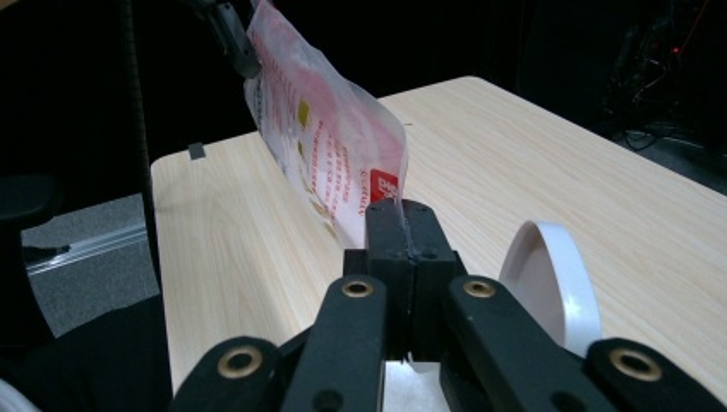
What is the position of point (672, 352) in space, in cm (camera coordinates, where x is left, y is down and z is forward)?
(-24.3, 11.6, 29.1)

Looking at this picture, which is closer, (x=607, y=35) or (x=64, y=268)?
(x=64, y=268)

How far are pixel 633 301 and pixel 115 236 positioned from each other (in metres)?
1.469

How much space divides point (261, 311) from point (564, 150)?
1.461ft

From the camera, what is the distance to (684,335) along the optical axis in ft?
0.986

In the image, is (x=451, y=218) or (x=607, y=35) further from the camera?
(x=607, y=35)

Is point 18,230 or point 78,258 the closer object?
point 18,230

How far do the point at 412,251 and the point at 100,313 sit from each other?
4.243 feet

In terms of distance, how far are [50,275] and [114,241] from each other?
7.83 inches

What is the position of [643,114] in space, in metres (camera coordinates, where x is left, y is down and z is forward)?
(-1.250, -0.406, 1.645)

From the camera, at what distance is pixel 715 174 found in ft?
4.771

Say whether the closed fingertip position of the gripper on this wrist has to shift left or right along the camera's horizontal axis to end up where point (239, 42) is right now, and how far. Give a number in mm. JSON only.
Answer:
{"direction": "left", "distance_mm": 80}

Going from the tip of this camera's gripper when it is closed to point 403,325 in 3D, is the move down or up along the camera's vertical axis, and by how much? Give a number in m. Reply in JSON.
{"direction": "down", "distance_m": 0.021}

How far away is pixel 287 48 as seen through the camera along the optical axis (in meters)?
0.188

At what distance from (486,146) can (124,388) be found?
1.688ft

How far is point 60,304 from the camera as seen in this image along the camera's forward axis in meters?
1.106

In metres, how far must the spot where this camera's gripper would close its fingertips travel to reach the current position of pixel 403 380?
0.209

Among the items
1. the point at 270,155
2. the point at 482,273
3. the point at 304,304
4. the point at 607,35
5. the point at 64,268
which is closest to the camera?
the point at 304,304

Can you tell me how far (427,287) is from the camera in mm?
81

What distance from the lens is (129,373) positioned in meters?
0.373

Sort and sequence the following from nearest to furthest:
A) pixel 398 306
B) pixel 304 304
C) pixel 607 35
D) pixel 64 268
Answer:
pixel 398 306 < pixel 304 304 < pixel 64 268 < pixel 607 35

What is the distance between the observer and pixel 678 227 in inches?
15.40

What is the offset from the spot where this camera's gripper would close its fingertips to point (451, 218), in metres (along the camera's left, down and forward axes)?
(-0.091, 0.008, 0.306)

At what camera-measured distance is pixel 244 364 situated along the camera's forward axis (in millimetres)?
59

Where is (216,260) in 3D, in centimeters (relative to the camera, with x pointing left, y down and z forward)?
(15.3, 5.7, 39.0)

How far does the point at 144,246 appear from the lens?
4.158 ft

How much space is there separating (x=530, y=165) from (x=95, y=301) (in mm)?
1242
